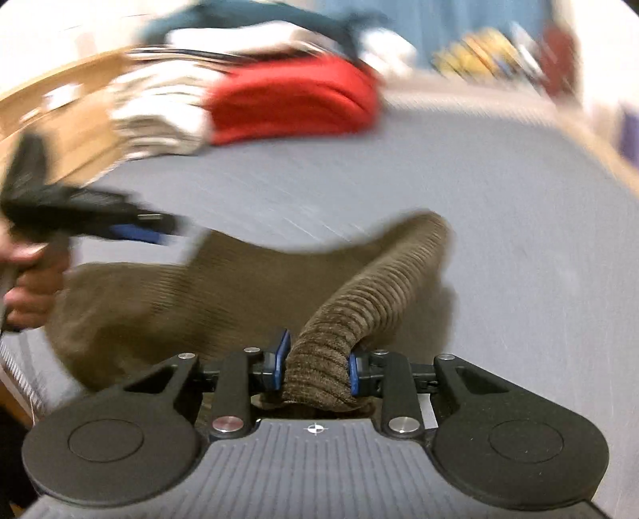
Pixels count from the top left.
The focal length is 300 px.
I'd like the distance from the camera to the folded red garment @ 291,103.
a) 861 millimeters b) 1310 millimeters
a
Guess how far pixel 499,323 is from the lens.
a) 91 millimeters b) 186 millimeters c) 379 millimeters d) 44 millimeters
c
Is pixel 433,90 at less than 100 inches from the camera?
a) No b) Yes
b
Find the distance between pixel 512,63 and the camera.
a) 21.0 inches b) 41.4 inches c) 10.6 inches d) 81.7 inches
b
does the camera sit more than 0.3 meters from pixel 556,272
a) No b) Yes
b
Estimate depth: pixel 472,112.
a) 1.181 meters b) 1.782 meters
a
